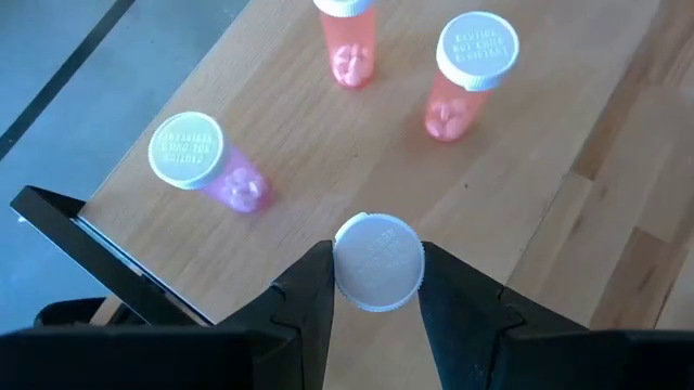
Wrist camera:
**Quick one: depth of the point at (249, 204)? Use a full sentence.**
From the lens, the point at (249, 204) is about 16.7 centimeters away.

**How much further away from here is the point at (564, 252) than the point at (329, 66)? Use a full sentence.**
From the viewpoint, the point at (564, 252) is farther than the point at (329, 66) by approximately 10.6 centimeters.

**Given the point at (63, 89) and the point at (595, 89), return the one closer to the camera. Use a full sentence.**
Depth-wise, of the point at (63, 89) and the point at (595, 89), the nearer is the point at (595, 89).

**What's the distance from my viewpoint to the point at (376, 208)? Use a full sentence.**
Seen from the camera, the point at (376, 208) lies at a depth of 17.0 centimeters.

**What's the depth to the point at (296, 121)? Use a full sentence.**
Measured from the camera, the point at (296, 121) is 18.4 centimeters away.

